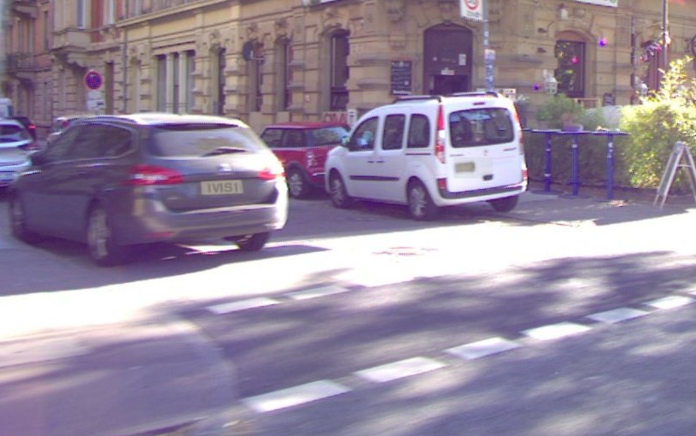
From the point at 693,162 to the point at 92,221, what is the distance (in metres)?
9.46

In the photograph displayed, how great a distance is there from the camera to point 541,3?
19.7 metres

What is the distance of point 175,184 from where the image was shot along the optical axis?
8166 millimetres

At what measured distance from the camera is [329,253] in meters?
8.56

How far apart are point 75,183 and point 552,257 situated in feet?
16.2

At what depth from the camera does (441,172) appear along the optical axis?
1221 cm

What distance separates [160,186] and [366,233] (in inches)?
115

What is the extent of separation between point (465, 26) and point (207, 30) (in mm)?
11806

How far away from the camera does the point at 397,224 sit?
11.5 metres

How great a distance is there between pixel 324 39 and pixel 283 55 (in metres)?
2.90

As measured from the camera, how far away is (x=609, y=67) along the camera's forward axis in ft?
69.8

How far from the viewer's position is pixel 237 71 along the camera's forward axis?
26983mm

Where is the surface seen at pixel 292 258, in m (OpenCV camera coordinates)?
(-0.52, 0.36, 8.36)

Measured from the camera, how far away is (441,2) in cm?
1956

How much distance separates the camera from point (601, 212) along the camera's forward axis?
40.7 ft

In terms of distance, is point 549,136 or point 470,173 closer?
point 470,173

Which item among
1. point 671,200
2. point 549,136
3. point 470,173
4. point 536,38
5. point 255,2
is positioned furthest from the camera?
point 255,2

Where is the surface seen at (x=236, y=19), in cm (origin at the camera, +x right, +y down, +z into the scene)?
(-346, -601, 2682)

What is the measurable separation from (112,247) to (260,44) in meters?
18.8

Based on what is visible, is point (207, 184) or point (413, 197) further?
point (413, 197)

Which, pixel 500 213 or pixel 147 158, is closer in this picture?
pixel 147 158

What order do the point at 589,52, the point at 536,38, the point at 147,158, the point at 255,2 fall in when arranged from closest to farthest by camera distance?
1. the point at 147,158
2. the point at 536,38
3. the point at 589,52
4. the point at 255,2

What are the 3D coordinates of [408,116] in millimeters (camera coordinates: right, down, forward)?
(928, -1483, 12863)
